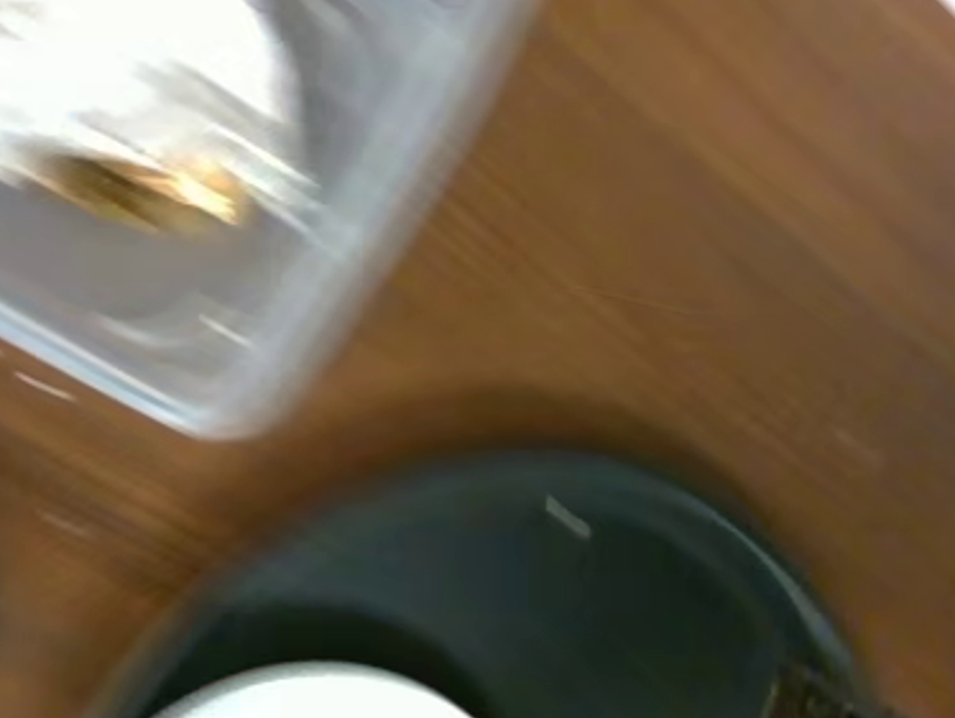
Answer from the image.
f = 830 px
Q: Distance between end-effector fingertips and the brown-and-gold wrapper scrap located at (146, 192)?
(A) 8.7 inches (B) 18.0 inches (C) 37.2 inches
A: A
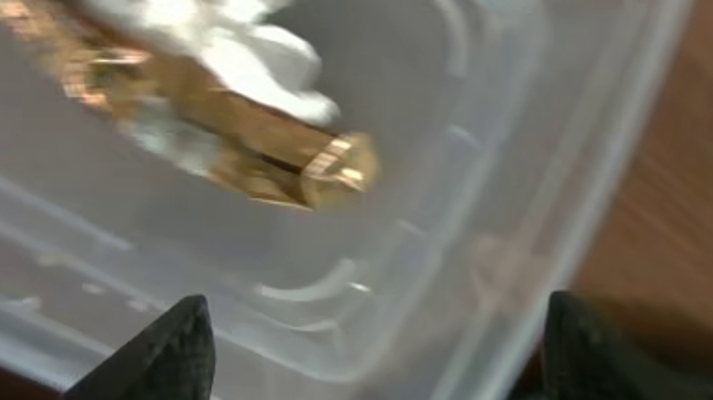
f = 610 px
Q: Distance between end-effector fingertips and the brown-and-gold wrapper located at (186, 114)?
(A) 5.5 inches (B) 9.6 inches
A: A
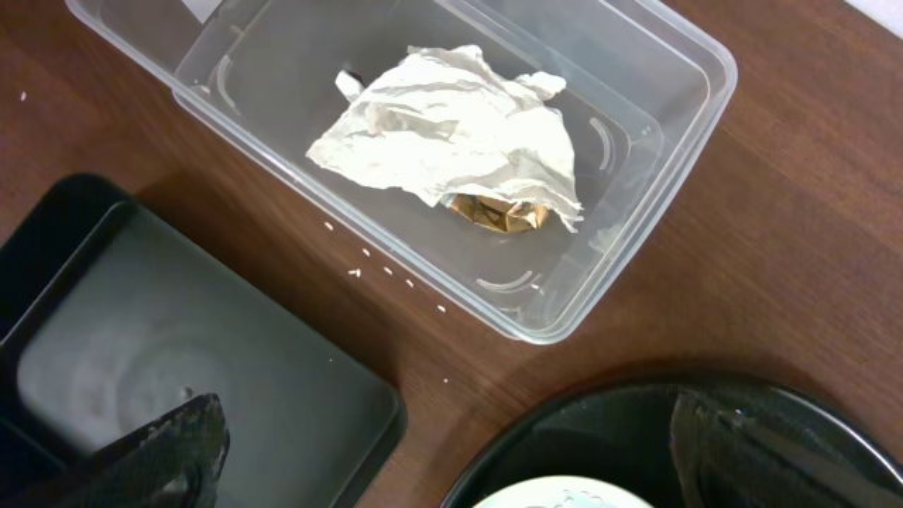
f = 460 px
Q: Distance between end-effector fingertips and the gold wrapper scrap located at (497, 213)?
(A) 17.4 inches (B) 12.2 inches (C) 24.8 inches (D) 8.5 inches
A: D
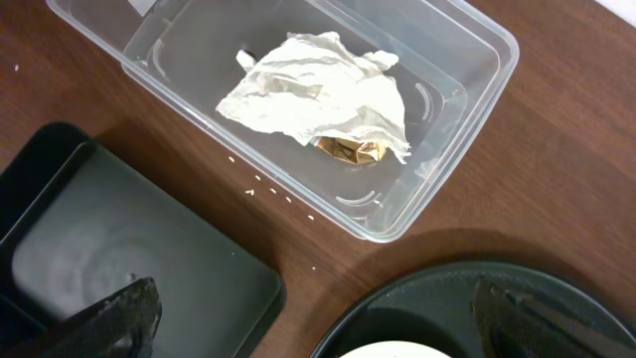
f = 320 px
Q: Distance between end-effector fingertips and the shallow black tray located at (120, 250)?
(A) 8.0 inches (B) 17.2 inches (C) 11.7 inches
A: C
